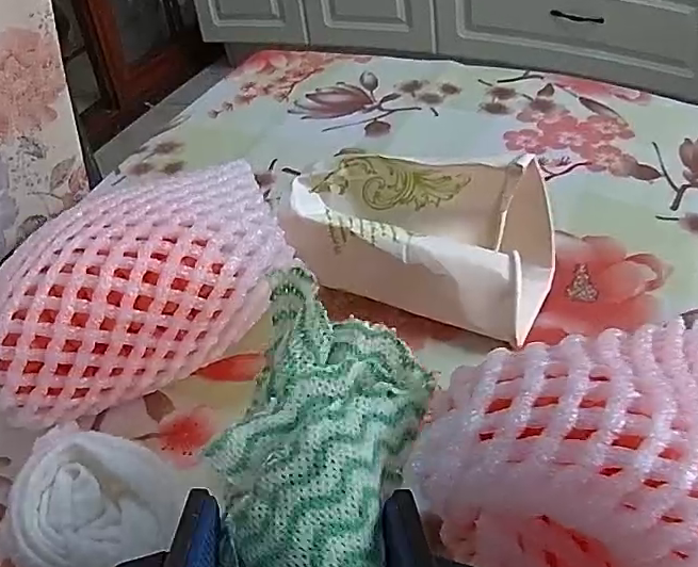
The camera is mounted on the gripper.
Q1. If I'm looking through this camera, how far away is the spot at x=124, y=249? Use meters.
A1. 0.199

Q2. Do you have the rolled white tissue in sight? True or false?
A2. true

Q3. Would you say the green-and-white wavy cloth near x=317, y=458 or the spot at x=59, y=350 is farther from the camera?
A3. spot at x=59, y=350

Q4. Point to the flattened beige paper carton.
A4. x=434, y=245

